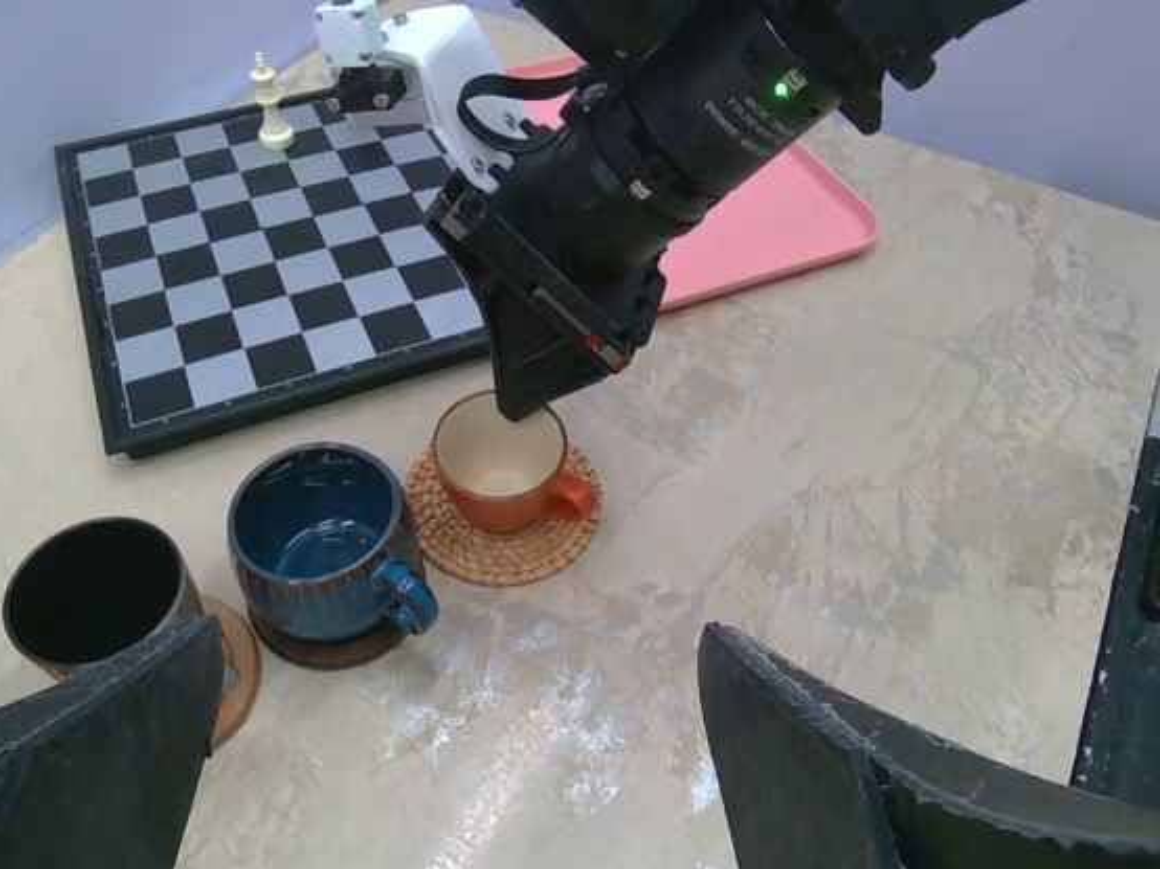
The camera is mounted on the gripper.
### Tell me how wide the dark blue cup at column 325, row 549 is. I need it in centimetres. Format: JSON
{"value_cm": 7.8}

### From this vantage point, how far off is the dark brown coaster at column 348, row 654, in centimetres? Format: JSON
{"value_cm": 38.9}

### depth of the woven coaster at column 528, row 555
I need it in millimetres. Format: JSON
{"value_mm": 423}

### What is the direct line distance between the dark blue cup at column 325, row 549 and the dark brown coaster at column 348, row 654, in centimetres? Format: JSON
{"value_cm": 5.7}

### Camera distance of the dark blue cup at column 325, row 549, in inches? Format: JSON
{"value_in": 16.3}

